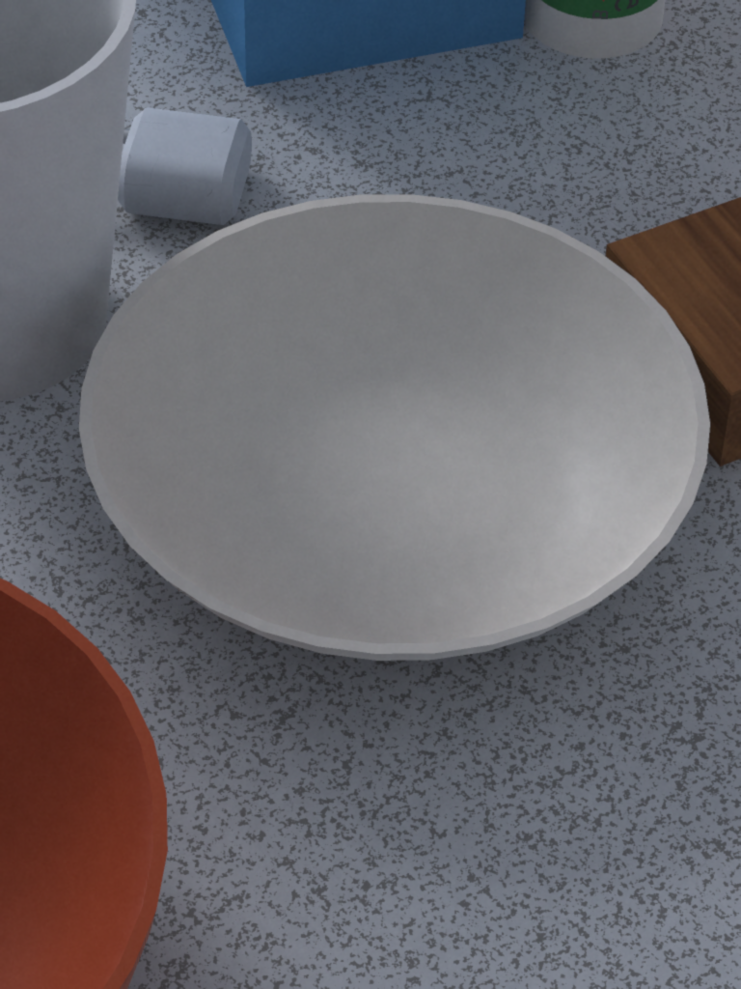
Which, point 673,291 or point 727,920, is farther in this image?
point 673,291

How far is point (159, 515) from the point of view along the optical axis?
673mm

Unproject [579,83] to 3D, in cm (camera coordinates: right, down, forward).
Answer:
(6.3, -12.3, 81.1)

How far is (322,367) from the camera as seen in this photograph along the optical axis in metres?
0.723

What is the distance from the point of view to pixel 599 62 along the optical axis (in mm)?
818

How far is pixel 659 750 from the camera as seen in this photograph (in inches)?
25.50

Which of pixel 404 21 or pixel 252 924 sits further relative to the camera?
pixel 404 21

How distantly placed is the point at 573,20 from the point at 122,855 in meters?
0.331

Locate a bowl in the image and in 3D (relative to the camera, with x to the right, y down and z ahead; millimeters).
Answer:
[394, 426], at (6, -18, 711)

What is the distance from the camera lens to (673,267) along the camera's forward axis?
0.719 m

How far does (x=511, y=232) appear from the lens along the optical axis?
0.721 m

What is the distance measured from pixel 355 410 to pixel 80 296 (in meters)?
0.078

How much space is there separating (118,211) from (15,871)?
22.9cm

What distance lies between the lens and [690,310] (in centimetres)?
70.8

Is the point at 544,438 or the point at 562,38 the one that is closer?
the point at 544,438

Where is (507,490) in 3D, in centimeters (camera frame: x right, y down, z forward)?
(3.5, -0.1, 69.7)

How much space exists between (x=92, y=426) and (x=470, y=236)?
12.2 centimetres

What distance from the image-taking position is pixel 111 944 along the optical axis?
0.578 meters
